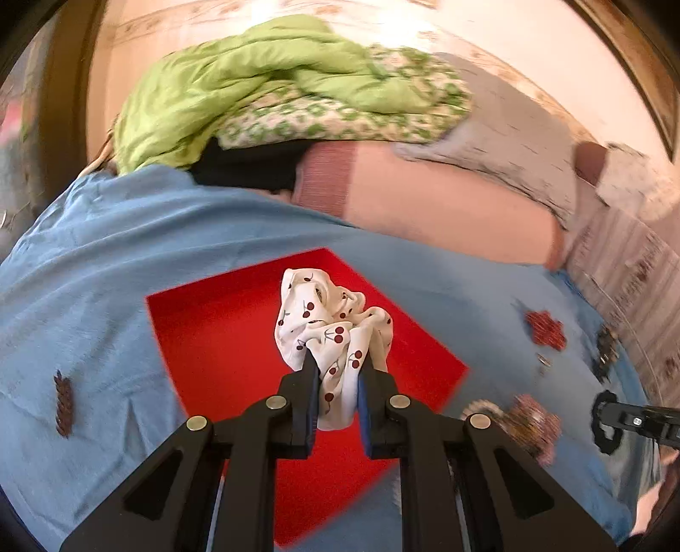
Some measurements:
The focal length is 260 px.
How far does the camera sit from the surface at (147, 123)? Looks like 34.8 centimeters.
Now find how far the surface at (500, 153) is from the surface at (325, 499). roughly 70.2 centimeters
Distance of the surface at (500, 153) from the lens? Somewhere near 47.9 centimeters.
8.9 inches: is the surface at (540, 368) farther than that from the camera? Yep.
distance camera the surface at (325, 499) It's about 14.5 centimeters away.
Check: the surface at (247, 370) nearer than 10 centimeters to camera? Nope.
